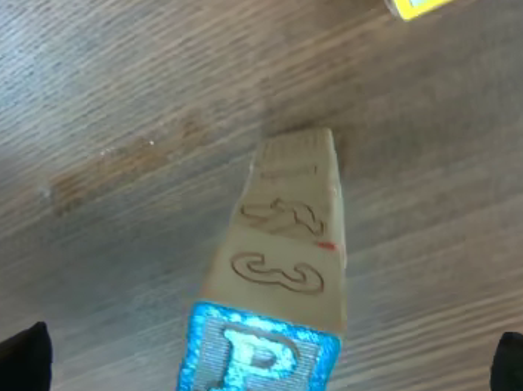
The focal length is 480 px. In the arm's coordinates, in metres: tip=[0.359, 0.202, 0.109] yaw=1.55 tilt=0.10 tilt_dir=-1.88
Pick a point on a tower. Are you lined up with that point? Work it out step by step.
Tower: pixel (287, 231)
Where the gripper would land: (270, 354)
Error right in the image: about 0.000 m
Error up in the image: about 0.008 m
Image right, in the arm's axes = (cos(yaw), sin(yaw)) = (cos(1.55), sin(1.55)) = (0.021, 1.000)
Image up, in the arm's axes = (-sin(yaw), cos(yaw)) = (-1.000, 0.021)
Move = error right * image right + error up * image up = 0.000 * (0.021, 1.000) + 0.008 * (-1.000, 0.021) = (-0.008, 0.000) m
Goal = tip + move = (0.359, 0.202) + (-0.008, 0.000) = (0.351, 0.202) m
Distance to move = sqrt((-0.008)^2 + 0.000^2) = 0.008 m
Lined up (within 0.02 m)? 0.008 < 0.02, so yes
